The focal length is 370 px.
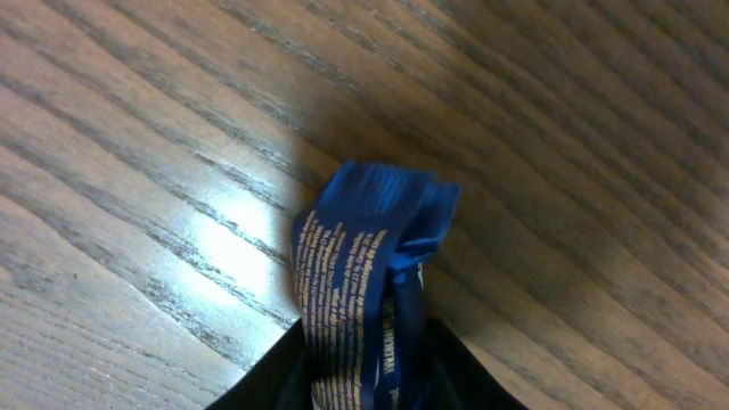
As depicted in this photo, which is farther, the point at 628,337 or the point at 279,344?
the point at 628,337

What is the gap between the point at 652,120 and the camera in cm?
8.2

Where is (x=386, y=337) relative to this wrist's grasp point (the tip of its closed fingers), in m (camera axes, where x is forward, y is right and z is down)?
(-0.019, 0.005, -0.006)

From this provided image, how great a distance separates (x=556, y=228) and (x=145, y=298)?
0.105m

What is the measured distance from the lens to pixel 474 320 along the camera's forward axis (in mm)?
96

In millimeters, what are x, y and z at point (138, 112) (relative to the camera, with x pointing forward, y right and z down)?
(82, -51, -21)

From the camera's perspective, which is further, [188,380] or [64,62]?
[188,380]

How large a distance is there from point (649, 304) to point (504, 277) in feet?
0.132

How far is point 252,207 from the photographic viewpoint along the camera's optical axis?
88 mm

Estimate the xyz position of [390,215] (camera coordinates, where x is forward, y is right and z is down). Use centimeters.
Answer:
(7.6, 0.5, 0.2)

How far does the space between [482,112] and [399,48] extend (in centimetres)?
2.3

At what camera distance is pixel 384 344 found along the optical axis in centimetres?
7.6

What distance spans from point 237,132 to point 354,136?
26mm

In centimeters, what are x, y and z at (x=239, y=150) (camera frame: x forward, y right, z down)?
(8.4, -2.9, -1.2)

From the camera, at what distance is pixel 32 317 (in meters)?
0.096

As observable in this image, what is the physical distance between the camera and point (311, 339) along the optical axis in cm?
7.9

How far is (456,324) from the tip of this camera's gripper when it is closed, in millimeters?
24

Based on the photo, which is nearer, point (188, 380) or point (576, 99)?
point (576, 99)

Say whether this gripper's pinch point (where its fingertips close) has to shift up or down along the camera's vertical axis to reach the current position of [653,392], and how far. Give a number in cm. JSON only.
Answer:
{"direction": "down", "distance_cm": 1.9}

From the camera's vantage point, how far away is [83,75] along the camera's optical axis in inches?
3.13

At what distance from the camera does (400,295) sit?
7.7 cm

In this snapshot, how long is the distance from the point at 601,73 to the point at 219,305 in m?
0.106

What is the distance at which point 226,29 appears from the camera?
7.7cm

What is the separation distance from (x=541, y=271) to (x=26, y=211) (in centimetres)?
12.7

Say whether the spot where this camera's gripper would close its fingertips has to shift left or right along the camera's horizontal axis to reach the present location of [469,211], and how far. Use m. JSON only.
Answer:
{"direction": "right", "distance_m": 0.025}
